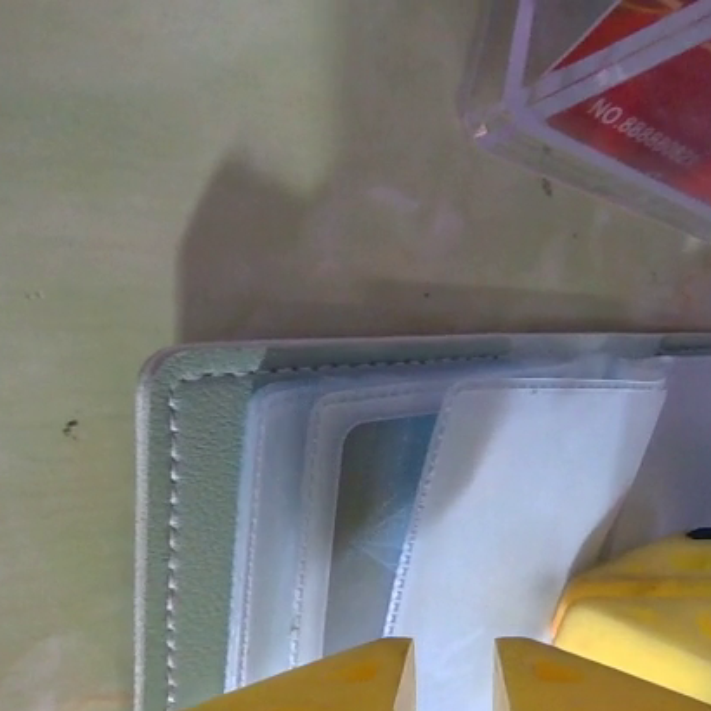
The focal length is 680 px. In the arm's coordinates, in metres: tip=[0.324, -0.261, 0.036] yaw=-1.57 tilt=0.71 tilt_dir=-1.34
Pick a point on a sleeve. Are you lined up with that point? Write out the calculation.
Sleeve: at (515, 503)
Where the gripper would land if lowered vertically: (393, 580)
Offset right in the picture ≈ 0.025 m
Offset up in the picture ≈ 0.005 m
Picture right, in the arm's axes = (cos(yaw), sin(yaw)) = (cos(-1.57), sin(-1.57)) = (0.001, -1.000)
Picture up, in the arm's axes = (-sin(yaw), cos(yaw)) = (1.000, 0.001)
Move = offset right * picture right + offset up * picture up = 0.025 * (0.001, -1.000) + 0.005 * (1.000, 0.001) = (0.005, -0.025) m
Goal = tip + move = (0.324, -0.261) + (0.005, -0.025) = (0.329, -0.286) m
Length of the move = sqrt(0.005^2 + (-0.025)^2) = 0.025 m
Lined up (within 0.02 m)? 0.025 >= 0.02, so no
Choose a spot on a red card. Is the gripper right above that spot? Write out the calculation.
Red card: at (671, 113)
Where the gripper would land if lowered vertically: (393, 580)
Offset right in the picture ≈ 0.042 m
Offset up in the picture ≈ 0.068 m
Picture right, in the arm's axes = (cos(yaw), sin(yaw)) = (cos(-1.57), sin(-1.57)) = (0.001, -1.000)
Picture up, in the arm's axes = (-sin(yaw), cos(yaw)) = (1.000, 0.001)
Move = offset right * picture right + offset up * picture up = 0.042 * (0.001, -1.000) + 0.068 * (1.000, 0.001) = (0.068, -0.042) m
Goal = tip + move = (0.324, -0.261) + (0.068, -0.042) = (0.392, -0.303) m
Length of the move = sqrt(0.068^2 + (-0.042)^2) = 0.080 m
Lined up (within 0.02 m)? 0.080 >= 0.02, so no
